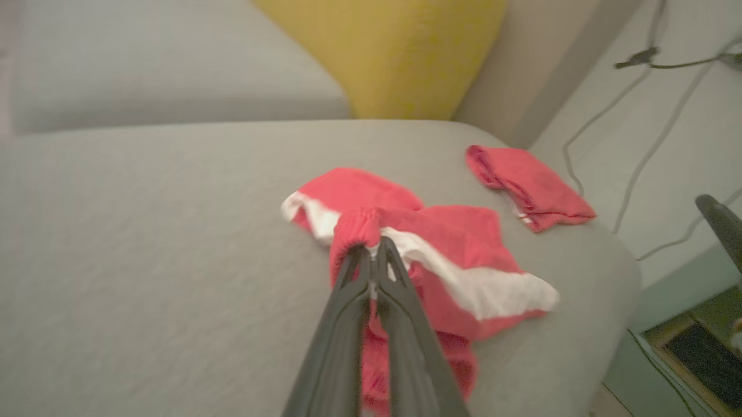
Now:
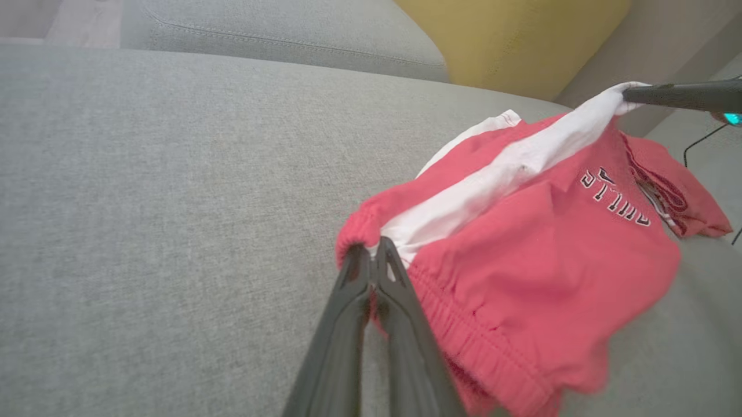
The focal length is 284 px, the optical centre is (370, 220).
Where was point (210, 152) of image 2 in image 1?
[63, 233]
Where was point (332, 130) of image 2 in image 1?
[188, 191]
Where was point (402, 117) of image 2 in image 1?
[266, 166]
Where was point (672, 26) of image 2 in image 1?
[535, 42]
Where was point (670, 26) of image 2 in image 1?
[534, 42]
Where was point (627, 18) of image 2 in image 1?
[500, 38]
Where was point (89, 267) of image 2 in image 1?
out of view
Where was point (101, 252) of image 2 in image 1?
out of view
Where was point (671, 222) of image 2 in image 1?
[527, 220]
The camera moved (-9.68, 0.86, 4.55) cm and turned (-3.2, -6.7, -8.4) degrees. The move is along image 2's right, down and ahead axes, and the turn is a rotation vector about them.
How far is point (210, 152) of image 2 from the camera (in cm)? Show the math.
Same point in image 1: (63, 233)
Lens distortion: too large to triangulate
Depth by eye ≈ 17.0 cm
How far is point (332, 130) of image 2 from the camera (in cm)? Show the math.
Same point in image 1: (188, 191)
Lens distortion: small
Corrected for the turn = (188, 191) rotated by (3.2, 6.7, 8.4) degrees = (237, 155)
Parallax in x = 237 - 332 = -95 px
Pixels from centre = 237 - 370 = -133 px
Depth = (focal length * move right - pixels from centre * move ahead) / parallax = (284 * (-9.68) - (-133) * 4.55) / (-95) = (-2749.12 - (-605.15)) / (-95) = -2143.97 / (-95) = 22.6 cm
